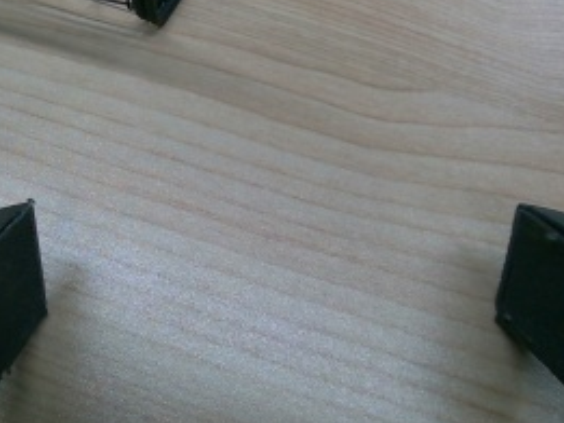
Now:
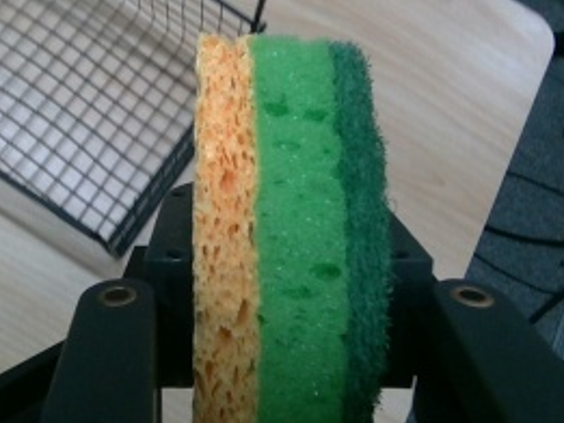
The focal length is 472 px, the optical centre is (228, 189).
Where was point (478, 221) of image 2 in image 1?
out of view
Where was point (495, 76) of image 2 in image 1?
out of view
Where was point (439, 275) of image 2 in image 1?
out of view
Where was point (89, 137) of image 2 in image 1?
out of view
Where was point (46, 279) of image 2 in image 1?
[1, 90]
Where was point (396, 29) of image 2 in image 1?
out of view
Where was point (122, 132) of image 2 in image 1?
out of view
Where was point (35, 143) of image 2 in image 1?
out of view
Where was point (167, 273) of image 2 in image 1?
on the gripper
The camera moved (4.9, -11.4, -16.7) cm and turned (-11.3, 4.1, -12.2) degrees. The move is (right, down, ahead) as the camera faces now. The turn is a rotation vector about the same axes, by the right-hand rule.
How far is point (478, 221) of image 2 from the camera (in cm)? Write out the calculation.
Match in image 1: out of view, so can't triangulate
Depth ~ 32.4 cm
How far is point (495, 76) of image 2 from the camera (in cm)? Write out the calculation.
Match in image 1: out of view, so can't triangulate
Depth ~ 35.6 cm
